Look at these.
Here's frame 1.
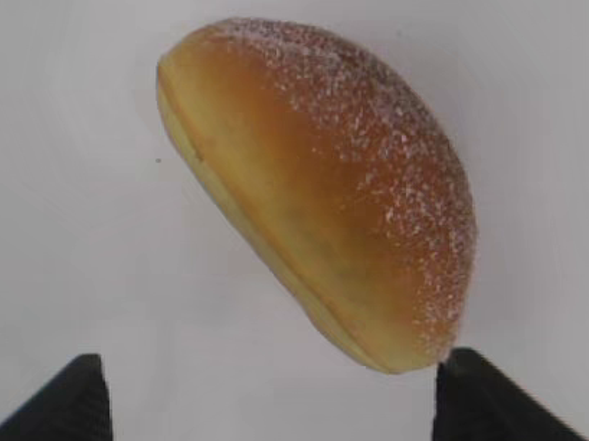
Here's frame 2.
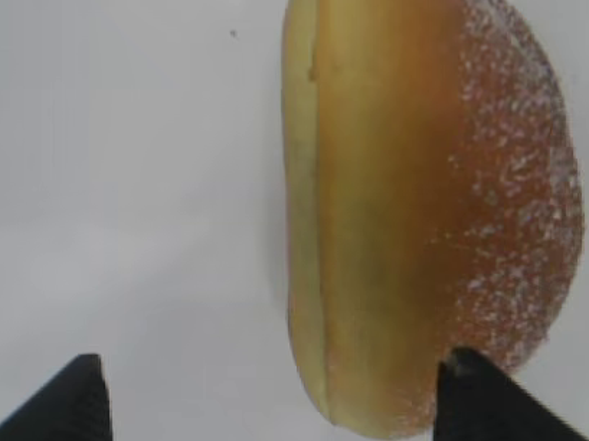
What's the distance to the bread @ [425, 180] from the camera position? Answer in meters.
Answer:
0.129 metres
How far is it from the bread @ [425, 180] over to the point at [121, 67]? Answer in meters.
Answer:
0.100 metres
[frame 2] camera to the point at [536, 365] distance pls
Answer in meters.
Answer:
0.203 metres
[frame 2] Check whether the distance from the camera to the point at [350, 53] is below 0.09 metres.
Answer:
no
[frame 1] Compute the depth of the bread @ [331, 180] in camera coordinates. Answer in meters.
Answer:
0.173 metres
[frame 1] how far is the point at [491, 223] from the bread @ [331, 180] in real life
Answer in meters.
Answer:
0.084 metres
